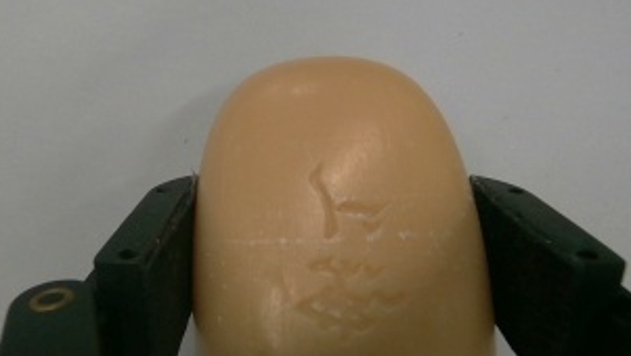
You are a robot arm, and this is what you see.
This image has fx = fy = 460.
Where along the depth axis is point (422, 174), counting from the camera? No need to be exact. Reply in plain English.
Roughly 3 in.
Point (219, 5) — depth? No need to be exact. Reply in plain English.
Its depth is about 6 in.
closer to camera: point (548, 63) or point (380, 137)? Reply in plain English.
point (380, 137)
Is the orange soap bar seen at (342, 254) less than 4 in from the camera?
yes
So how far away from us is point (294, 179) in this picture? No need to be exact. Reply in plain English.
Point (294, 179) sits about 3 in away.
